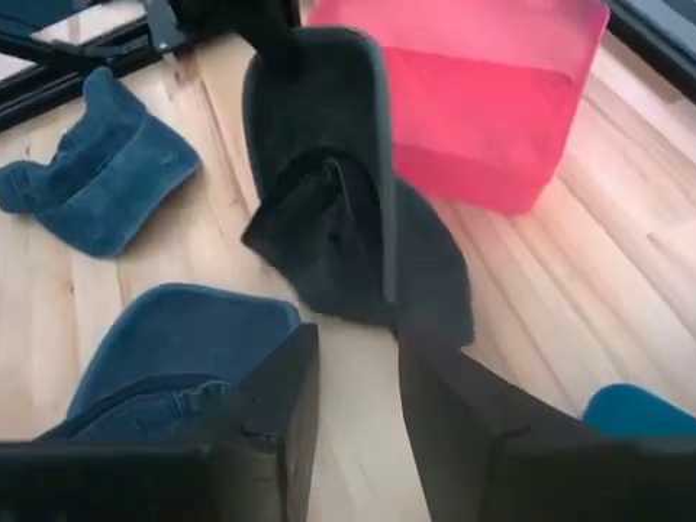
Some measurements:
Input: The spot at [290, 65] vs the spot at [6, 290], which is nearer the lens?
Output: spot at [290, 65]
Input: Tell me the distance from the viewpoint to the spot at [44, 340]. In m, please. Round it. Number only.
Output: 0.41
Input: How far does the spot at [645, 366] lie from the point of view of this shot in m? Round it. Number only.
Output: 0.33
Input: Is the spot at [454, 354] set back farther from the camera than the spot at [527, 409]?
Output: Yes
